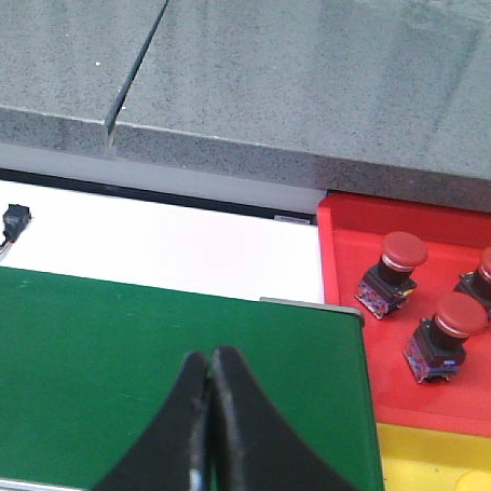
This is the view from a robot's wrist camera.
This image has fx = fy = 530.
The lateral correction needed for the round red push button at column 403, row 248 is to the right.
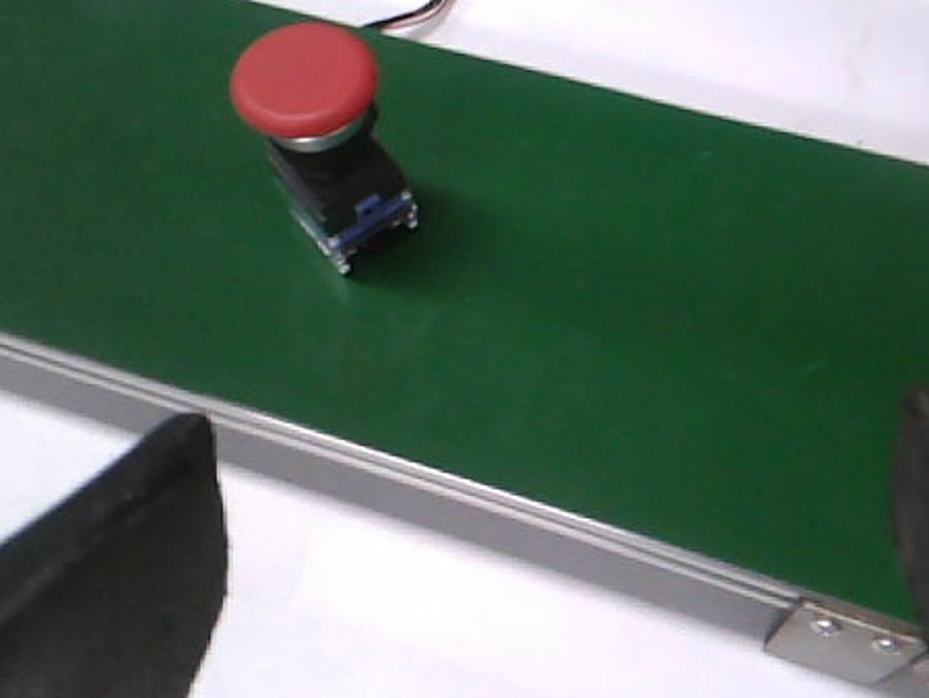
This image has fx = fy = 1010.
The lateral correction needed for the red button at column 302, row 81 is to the left.
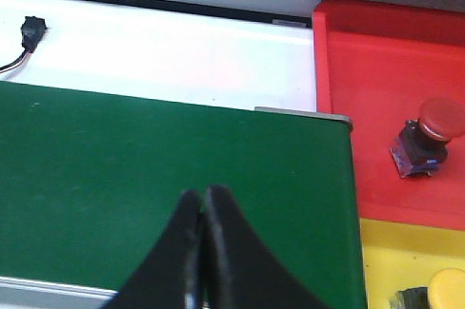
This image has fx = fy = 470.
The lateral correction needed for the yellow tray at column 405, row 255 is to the right.
